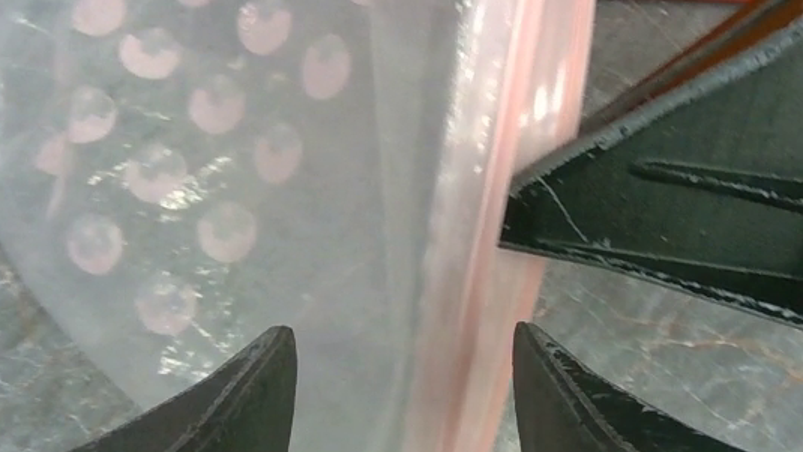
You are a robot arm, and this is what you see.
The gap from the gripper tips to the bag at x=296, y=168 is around 19.4 cm.
